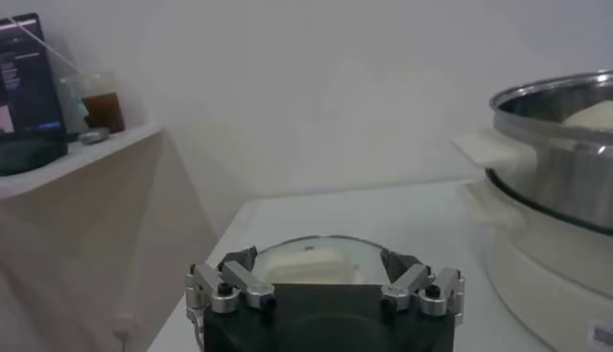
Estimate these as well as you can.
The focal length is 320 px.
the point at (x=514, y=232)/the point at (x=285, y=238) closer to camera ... the point at (x=514, y=232)
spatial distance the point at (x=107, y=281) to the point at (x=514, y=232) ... 1040 mm
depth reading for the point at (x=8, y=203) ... 861 mm
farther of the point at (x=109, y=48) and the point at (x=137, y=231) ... the point at (x=137, y=231)
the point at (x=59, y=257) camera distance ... 915 mm
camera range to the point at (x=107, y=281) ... 923 mm
